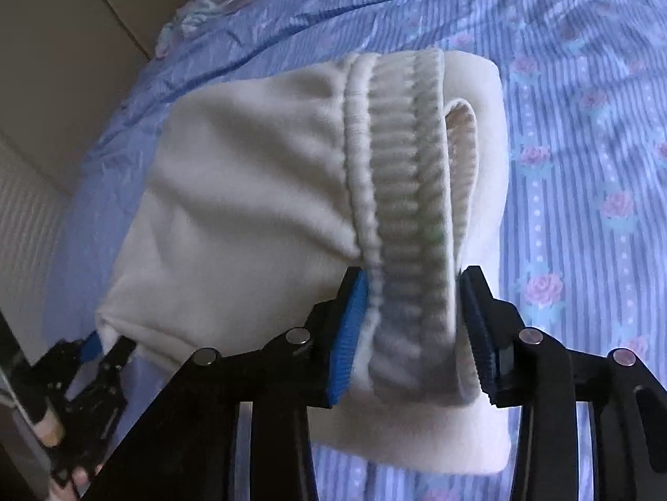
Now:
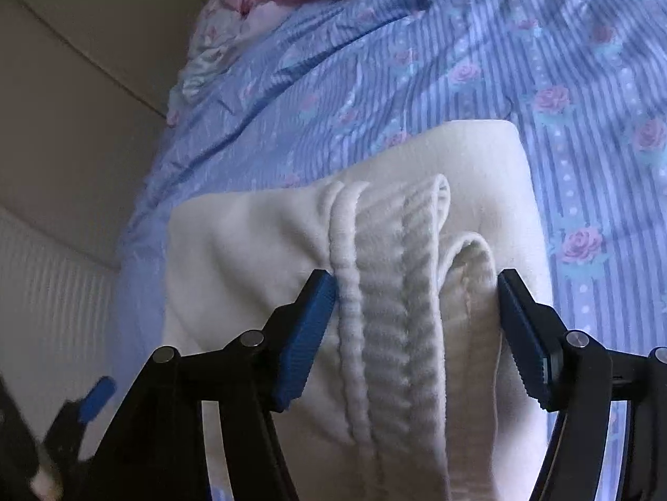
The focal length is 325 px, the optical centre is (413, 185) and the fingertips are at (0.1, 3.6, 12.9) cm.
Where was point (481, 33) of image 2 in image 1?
[479, 17]
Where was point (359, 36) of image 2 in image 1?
[377, 1]
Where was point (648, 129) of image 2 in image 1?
[592, 95]
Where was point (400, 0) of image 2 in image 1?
out of view
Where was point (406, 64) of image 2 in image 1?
[416, 27]
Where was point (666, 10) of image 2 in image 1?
[625, 29]
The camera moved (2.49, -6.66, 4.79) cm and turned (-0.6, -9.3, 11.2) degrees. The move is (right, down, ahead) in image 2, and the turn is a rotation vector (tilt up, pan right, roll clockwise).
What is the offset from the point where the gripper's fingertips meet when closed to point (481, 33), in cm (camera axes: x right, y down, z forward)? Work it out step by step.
In image 1: (479, 17)
Lens distortion: too large to triangulate
Depth by eye ≈ 22.6 cm
Right of the camera ≈ 5.2 cm
Down from the camera ≈ -11.6 cm
Offset = (right, down, depth) - fingertips = (5.2, -11.6, 22.6) - (0.1, 3.6, 12.9) = (5.1, -15.2, 9.7) cm
If I closed now, would that point be between the fingertips? no
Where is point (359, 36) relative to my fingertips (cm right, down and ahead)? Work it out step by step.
In image 1: (377, 1)
Lens distortion: too large to triangulate
Depth by eye ≈ 30.5 cm
Right of the camera ≈ -5.6 cm
Down from the camera ≈ -15.3 cm
Offset = (right, down, depth) - fingertips = (-5.6, -15.3, 30.5) - (0.1, 3.6, 12.9) = (-5.7, -18.9, 17.6) cm
If I closed now, would that point be between the fingertips? no
